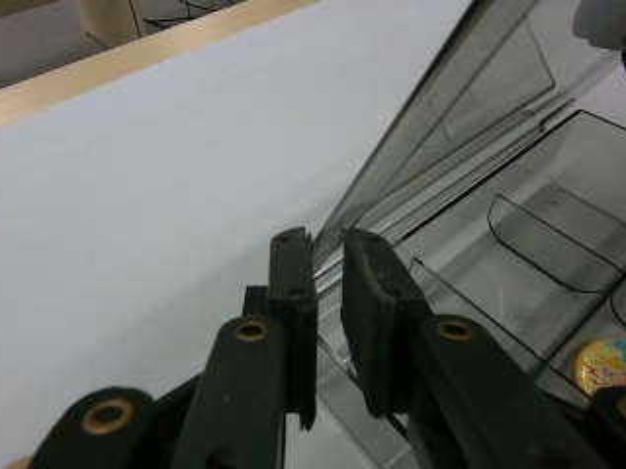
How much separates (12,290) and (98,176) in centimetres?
8.4

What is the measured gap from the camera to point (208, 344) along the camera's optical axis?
17.9cm

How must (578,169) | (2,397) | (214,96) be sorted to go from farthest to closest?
1. (214,96)
2. (578,169)
3. (2,397)

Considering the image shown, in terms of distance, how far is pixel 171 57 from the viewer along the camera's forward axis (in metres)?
0.35

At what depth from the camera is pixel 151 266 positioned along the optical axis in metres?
0.21

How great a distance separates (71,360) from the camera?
17.3cm

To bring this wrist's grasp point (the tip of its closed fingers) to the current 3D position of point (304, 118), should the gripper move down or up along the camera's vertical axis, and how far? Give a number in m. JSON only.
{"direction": "up", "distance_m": 0.088}

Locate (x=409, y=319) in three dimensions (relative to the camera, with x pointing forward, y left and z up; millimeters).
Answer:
(73, -16, -14)

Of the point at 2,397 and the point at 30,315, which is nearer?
the point at 2,397

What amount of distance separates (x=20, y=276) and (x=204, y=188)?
0.10 m

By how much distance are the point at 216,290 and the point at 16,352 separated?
0.09 meters

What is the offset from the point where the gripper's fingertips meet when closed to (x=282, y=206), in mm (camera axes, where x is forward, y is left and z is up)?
(122, 21, 23)

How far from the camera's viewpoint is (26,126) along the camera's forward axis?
0.28 meters

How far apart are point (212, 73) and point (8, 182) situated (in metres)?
0.17

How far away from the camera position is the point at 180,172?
25.3 cm

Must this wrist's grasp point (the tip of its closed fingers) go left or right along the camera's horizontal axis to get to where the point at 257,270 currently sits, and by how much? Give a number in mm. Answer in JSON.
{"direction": "left", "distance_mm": 31}

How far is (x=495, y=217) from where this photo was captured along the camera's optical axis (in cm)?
22.1

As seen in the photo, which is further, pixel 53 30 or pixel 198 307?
pixel 53 30

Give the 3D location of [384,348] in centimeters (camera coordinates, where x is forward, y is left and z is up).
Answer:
(7.3, -1.2, -1.9)

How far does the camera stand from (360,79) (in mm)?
328

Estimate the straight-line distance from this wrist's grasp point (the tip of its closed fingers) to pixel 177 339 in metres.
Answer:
0.10

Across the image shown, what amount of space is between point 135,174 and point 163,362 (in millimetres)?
127

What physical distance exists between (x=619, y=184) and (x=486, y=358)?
0.21m

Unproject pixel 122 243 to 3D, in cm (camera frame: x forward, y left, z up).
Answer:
(21.6, 10.0, -0.5)

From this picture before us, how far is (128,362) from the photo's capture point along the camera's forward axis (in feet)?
0.57

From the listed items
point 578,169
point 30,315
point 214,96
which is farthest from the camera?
point 214,96

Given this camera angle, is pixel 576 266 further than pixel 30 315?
Yes
